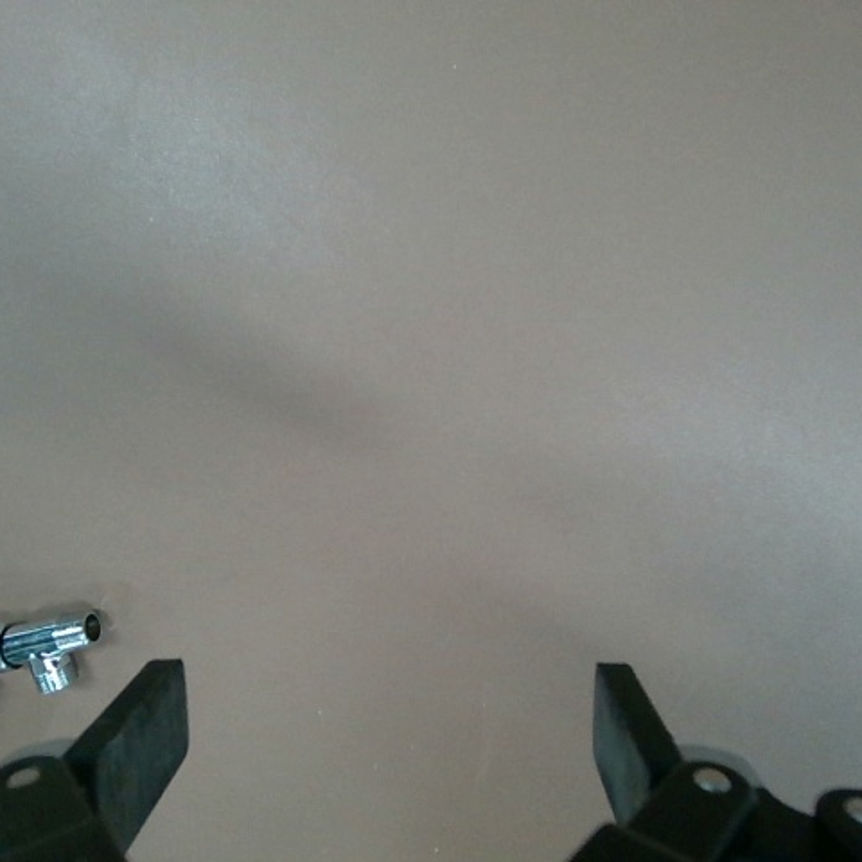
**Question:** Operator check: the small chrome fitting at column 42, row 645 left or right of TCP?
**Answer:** Left

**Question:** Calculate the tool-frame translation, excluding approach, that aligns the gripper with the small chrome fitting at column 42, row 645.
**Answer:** 0.191 meters left, 0.061 meters down

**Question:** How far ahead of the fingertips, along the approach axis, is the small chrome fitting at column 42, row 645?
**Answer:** 0.185 meters

